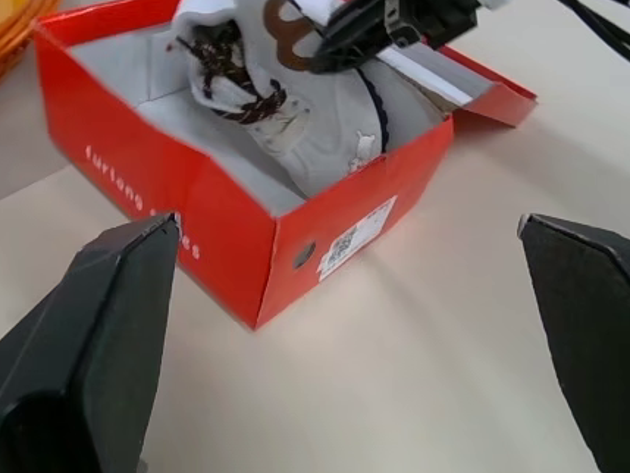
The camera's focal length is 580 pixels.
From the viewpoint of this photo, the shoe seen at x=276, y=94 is 12.9 inches away.
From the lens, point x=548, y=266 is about 3.8 inches away.
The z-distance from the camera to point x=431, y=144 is 12.3 inches.
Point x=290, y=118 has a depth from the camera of 13.0 inches.
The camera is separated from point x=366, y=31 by 11.4 inches.
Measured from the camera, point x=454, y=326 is 12.5 inches away.
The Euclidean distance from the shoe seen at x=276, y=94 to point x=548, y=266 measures 10.1 inches.
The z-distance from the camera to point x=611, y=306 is 3.0 inches.
